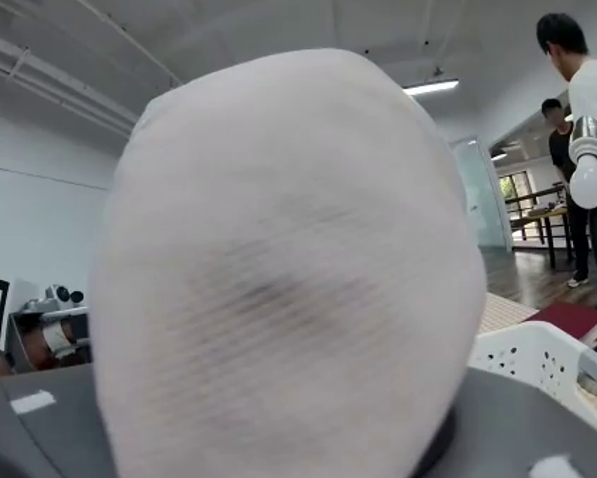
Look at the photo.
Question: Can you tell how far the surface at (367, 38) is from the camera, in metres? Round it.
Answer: ~2.25 metres

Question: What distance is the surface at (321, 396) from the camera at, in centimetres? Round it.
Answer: ~11 centimetres

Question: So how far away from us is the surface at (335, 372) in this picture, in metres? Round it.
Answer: ~0.11 metres

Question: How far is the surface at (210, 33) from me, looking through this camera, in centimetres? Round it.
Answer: ~166 centimetres

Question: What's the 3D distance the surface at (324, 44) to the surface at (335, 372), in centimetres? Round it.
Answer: ~347 centimetres

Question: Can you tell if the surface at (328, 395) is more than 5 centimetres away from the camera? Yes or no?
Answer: yes

